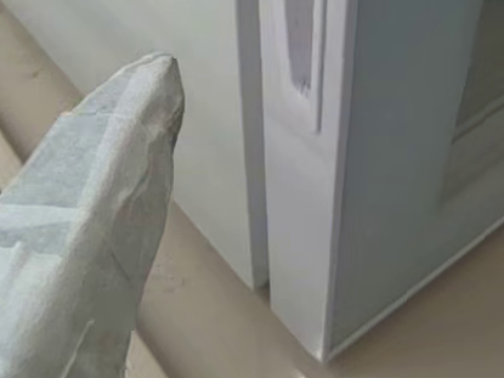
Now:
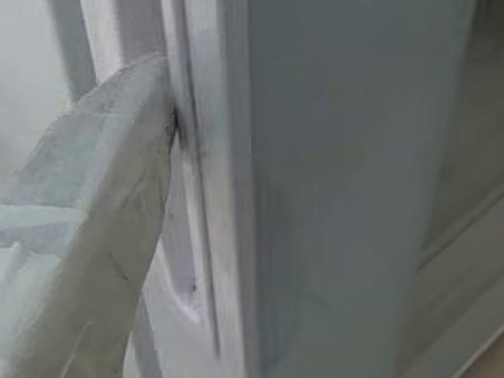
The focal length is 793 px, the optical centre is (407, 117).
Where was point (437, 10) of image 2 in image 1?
out of view
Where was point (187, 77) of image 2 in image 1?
out of view
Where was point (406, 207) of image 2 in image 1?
[450, 44]
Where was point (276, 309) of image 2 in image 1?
[358, 98]
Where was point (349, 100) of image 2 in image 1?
out of view
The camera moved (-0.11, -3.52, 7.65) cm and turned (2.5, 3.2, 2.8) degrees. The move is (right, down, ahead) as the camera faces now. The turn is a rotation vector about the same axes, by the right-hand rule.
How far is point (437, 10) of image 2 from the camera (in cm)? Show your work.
In image 1: out of view, so can't triangulate
Depth by eye ~ 15.2 cm
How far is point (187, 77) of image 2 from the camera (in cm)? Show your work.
In image 1: out of view, so can't triangulate
Depth by eye ~ 12.6 cm
